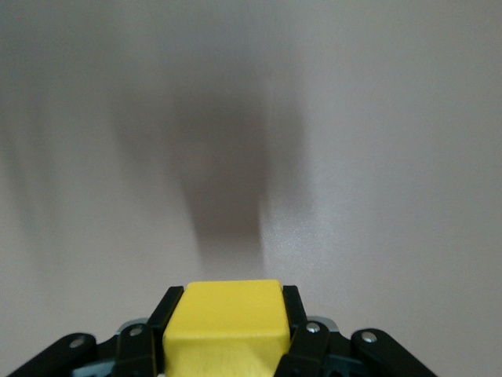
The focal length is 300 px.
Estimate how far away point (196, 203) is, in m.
0.240
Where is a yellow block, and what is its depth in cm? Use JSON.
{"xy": [227, 329], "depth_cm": 10.9}
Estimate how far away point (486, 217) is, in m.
0.236
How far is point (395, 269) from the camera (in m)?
0.244
